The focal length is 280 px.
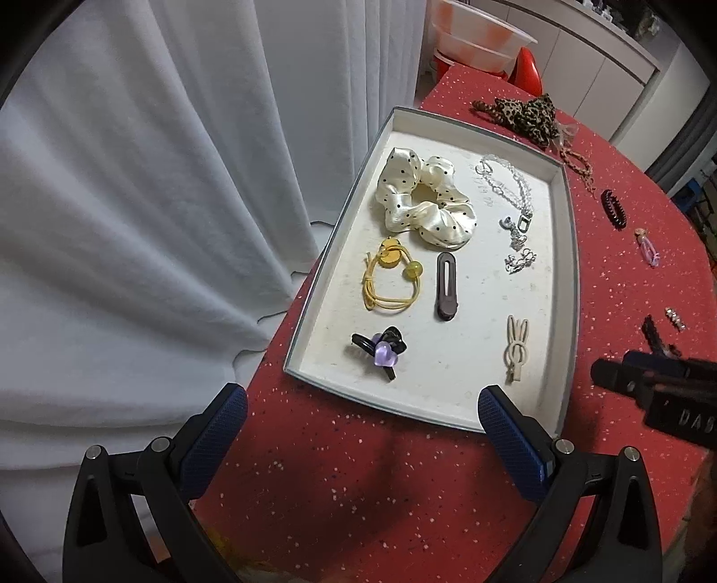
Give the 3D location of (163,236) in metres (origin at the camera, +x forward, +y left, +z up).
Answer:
(0.312, 0.282, 0.099)

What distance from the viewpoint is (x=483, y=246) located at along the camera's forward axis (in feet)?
0.75

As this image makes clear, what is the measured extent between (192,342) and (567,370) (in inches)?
23.55

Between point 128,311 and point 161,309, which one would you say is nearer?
point 128,311

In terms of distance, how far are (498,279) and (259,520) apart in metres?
0.29

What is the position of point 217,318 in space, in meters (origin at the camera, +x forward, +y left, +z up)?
(0.483, 0.278, -0.024)

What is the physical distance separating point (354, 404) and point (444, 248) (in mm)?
148

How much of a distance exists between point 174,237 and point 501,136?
44.6 centimetres

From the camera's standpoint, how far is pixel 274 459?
0.19 m

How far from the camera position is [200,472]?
0.07 m

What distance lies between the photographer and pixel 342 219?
20.7 centimetres

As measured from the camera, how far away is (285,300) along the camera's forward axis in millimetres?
753

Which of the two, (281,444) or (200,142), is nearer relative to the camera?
(281,444)

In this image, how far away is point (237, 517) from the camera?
168 mm

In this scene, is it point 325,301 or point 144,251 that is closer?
point 325,301

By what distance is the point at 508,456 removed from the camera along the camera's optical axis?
0.08 meters

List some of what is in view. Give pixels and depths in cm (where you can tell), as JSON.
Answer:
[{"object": "silver chain", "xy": [513, 198]}, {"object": "yellow hair tie", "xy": [390, 280]}, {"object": "cream dotted scrunchie", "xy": [426, 202], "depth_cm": 21.8}, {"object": "brown clip", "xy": [445, 292], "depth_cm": 21.5}, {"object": "white curtain", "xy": [157, 202], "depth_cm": 26.3}, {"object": "beige rabbit clip", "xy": [517, 350], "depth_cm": 20.0}]

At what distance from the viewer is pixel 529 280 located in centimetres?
21.9
